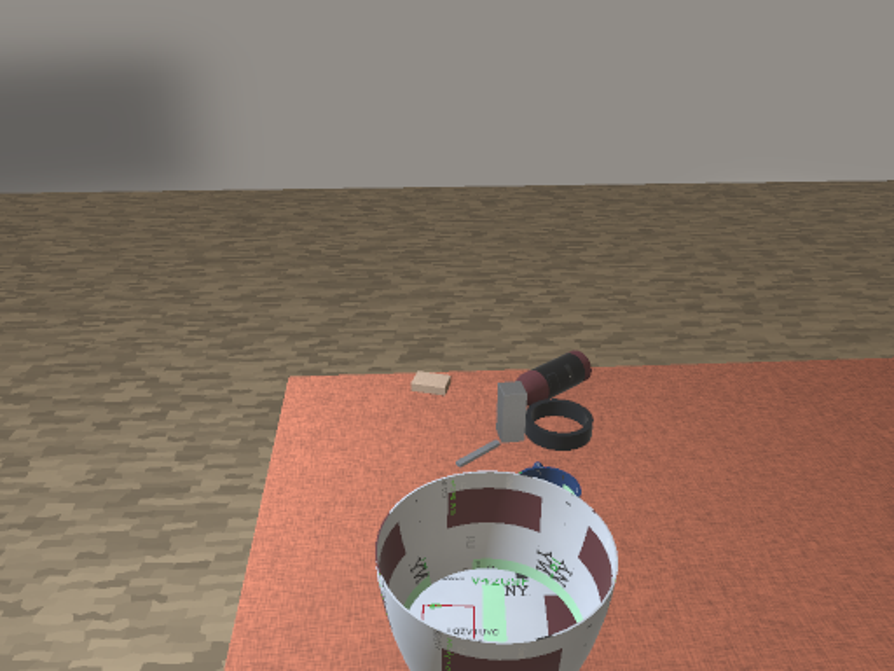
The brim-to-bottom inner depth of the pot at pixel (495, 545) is 11.2 cm.
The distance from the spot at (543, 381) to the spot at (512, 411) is 10.4 cm.
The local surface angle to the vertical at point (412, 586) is 17 deg.
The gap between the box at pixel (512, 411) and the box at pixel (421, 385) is 11.3 cm.
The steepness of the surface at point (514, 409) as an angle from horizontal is 90 deg.
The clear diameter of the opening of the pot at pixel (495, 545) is 21.3 cm.
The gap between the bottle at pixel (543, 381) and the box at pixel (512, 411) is 1.8 cm.
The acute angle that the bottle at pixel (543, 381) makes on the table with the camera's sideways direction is 41 deg.
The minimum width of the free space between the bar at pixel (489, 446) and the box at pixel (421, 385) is 13.6 cm.
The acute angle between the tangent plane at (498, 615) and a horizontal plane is 0 deg.
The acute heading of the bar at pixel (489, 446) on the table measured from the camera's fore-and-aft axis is 48 deg.
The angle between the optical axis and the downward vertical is 63 deg.
